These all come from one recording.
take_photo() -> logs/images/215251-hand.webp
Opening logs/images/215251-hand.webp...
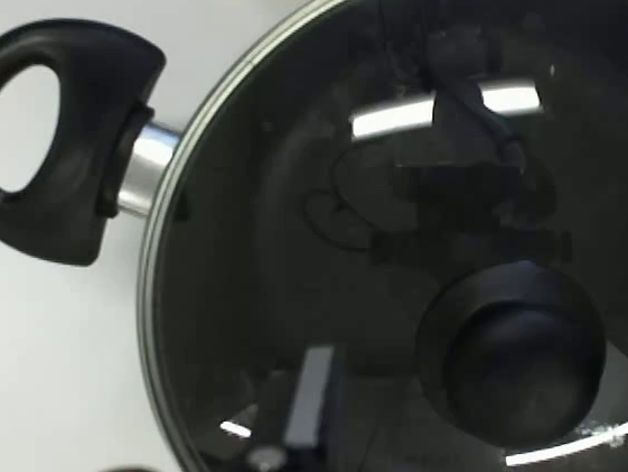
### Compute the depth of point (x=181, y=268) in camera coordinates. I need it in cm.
31.0cm

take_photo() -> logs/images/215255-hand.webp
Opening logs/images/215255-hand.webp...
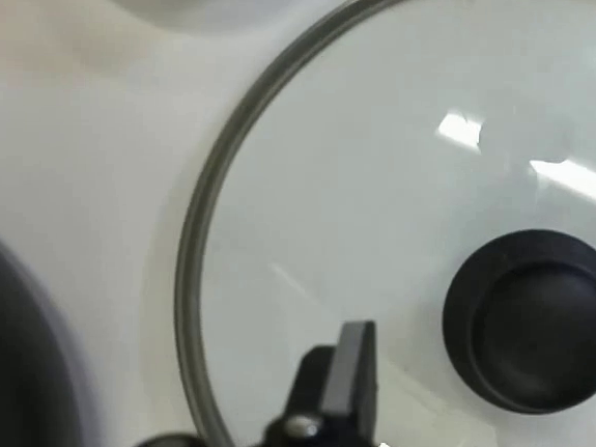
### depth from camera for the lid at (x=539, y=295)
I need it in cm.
22.8cm

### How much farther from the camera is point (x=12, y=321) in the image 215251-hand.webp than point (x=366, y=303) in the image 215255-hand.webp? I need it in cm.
13.6cm

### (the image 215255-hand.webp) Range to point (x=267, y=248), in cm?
29.0cm

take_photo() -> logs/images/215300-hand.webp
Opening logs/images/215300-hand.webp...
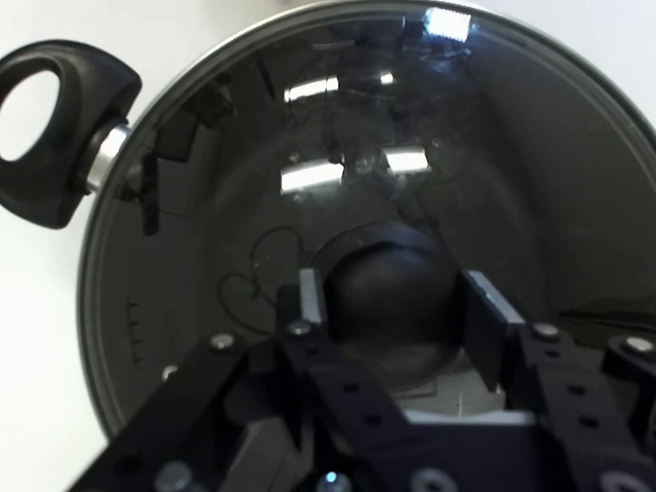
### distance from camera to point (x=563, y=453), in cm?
8.3cm

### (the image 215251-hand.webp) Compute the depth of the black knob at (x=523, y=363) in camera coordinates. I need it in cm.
23.0cm

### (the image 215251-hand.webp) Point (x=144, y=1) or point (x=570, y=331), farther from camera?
point (x=144, y=1)

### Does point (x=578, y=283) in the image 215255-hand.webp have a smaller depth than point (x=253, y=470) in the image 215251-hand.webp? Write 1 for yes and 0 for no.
0

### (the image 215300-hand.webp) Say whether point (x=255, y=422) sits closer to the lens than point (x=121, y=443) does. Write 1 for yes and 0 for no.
0

